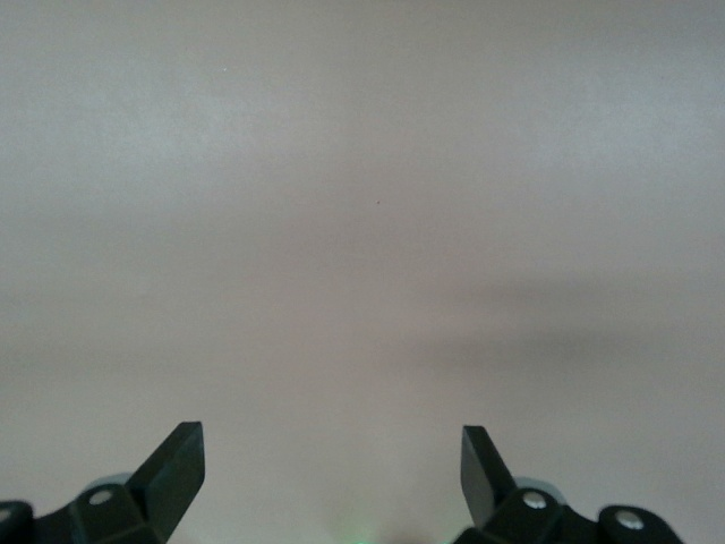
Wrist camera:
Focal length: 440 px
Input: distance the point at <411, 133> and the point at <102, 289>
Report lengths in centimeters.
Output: approx. 45.6 centimeters
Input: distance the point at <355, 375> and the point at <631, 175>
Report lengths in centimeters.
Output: approx. 44.8 centimeters
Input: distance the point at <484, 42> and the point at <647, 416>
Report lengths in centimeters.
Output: approx. 55.9 centimeters
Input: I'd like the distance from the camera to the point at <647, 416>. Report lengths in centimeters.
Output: approx. 62.4 centimeters
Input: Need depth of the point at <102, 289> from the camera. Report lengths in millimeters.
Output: approx. 583 millimeters
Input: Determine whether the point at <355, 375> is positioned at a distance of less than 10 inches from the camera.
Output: no
